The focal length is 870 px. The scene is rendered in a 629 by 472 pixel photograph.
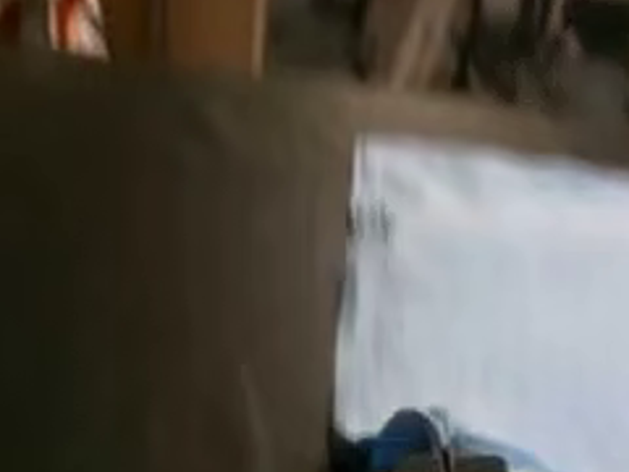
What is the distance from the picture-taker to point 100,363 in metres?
0.391

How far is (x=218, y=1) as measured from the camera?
5.788 ft

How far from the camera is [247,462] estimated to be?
34.1 centimetres

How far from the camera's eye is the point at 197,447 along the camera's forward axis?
1.140 ft

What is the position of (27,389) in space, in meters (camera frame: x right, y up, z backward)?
(-0.118, -0.064, -0.371)

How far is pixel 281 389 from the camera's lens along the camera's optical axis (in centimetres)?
38.3

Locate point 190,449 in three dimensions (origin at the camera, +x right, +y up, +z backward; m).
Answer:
(-0.048, -0.085, -0.346)

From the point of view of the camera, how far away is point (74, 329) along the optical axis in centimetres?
41.0

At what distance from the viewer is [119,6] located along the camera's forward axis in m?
1.925

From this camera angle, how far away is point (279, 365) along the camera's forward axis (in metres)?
0.398

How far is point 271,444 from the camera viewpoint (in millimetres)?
351
